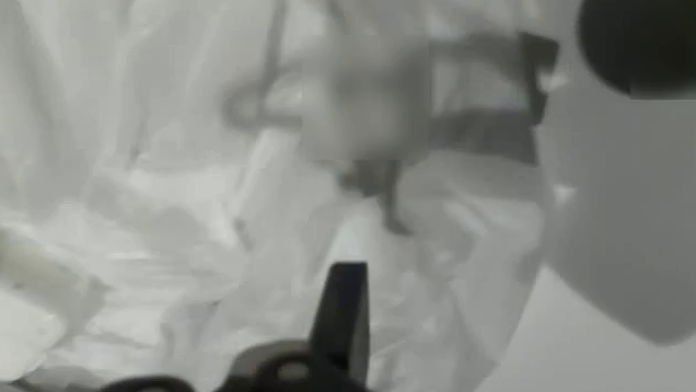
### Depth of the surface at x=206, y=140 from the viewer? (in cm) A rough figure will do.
27

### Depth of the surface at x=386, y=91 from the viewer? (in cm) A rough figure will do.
25

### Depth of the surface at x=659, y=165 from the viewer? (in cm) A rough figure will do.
26

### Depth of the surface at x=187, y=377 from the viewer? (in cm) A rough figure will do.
33

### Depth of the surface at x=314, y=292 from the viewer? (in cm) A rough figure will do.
29

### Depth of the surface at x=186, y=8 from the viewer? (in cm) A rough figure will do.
24

